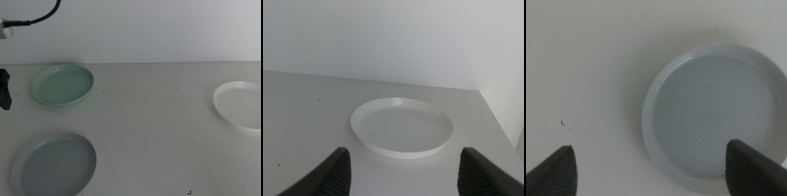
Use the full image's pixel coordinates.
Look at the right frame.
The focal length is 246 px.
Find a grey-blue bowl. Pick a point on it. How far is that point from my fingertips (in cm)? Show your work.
Where the fingertips would meet: pixel (655, 158), depth ≈ 11.9 cm
Grey-blue bowl: pixel (719, 117), depth ≈ 28.5 cm
Forward = object depth − fingertip depth = 28.5 − 11.9 = 16.6 cm
Right of the fingertips ≈ 8.0 cm
Down from the fingertips ≈ -0.7 cm
Distance = √(forward² + right² + down²) = √(16.6² + 8.0² + (-0.7)²) = 18.4 cm
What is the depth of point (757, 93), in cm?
28.4
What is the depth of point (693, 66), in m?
0.295
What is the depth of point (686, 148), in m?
0.286
